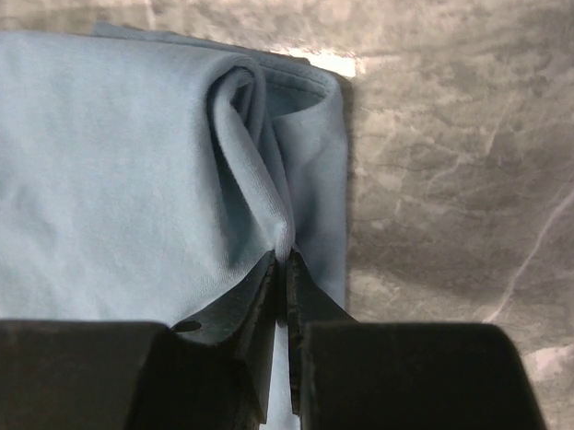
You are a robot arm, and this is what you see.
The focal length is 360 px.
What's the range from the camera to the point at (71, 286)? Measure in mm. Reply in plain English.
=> From the lens, the point at (71, 286) is about 208 millimetres away.
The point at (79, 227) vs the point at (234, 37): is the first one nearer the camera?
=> No.
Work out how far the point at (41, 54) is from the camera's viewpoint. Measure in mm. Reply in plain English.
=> From where the picture was taken, the point at (41, 54) is about 151 millimetres away.
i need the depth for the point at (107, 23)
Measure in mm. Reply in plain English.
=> The point at (107, 23) appears at a camera distance of 153 millimetres.
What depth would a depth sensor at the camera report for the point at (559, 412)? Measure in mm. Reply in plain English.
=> Along the camera's viewing axis, the point at (559, 412) is 148 millimetres out.
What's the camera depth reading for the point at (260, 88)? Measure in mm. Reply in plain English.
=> The point at (260, 88) is at a depth of 133 millimetres.
